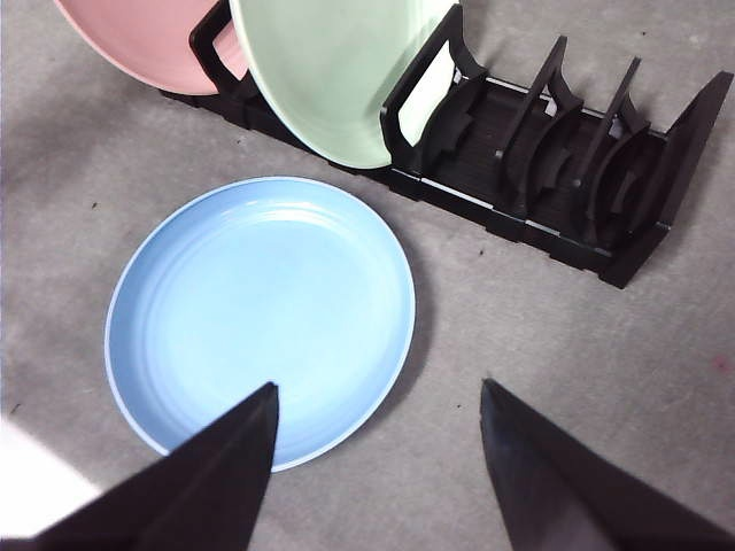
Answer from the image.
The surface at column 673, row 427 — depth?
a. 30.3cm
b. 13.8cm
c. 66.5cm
a
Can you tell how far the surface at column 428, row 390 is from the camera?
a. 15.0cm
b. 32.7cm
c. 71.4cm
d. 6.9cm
b
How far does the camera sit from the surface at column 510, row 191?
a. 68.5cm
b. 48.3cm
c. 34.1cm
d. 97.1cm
c
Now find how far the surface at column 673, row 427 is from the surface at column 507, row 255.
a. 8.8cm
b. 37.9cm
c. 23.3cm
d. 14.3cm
d
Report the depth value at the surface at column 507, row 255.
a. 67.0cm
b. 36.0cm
b
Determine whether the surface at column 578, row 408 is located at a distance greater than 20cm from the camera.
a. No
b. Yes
b
